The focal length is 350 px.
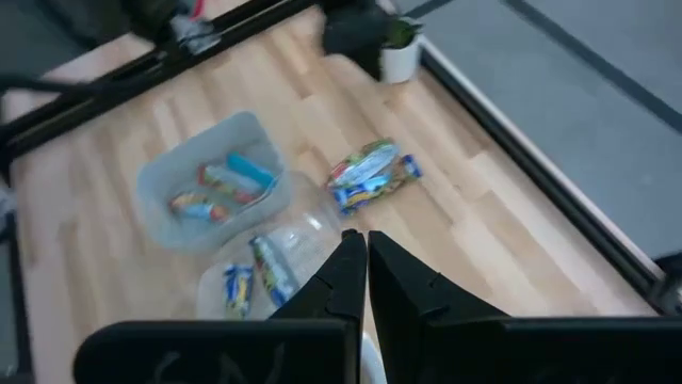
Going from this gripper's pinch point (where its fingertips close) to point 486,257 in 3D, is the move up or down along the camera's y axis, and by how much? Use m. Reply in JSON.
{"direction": "down", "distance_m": 0.070}

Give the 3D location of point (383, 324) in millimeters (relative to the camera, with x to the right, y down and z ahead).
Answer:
(11, 34, 87)

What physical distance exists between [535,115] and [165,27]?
1.422 meters

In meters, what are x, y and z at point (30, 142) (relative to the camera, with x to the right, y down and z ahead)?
(-0.569, -0.087, 0.635)

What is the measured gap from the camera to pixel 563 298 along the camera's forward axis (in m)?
0.418

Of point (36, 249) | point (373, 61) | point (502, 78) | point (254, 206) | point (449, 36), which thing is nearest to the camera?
point (373, 61)

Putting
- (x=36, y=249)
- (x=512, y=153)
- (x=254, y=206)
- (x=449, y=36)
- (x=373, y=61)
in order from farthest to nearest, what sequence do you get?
(x=449, y=36), (x=36, y=249), (x=512, y=153), (x=254, y=206), (x=373, y=61)

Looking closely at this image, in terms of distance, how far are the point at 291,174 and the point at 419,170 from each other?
0.195 m

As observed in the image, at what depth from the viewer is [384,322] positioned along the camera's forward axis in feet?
0.281

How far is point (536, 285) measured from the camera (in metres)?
0.428

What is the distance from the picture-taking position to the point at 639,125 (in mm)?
1391

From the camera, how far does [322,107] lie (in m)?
0.591

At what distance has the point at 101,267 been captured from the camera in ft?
1.708

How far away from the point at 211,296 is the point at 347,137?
30.8 cm

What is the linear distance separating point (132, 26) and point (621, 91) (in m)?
1.798

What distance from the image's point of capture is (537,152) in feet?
1.617

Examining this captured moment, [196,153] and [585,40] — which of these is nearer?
[196,153]

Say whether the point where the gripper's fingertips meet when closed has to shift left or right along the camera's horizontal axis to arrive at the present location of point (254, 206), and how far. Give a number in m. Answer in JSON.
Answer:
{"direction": "left", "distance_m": 0.124}

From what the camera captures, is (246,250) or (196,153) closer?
(246,250)

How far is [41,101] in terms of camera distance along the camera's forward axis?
2.260 feet

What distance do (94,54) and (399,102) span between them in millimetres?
653

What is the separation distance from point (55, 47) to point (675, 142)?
258.3cm

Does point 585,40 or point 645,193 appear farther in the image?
point 585,40

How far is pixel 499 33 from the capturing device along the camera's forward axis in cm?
169.0

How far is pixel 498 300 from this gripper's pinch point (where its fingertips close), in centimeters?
38.8

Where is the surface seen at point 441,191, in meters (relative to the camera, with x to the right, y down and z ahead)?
(0.147, 0.002, 0.497)

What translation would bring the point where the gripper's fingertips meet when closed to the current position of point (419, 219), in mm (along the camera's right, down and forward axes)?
(102, 22, 376)
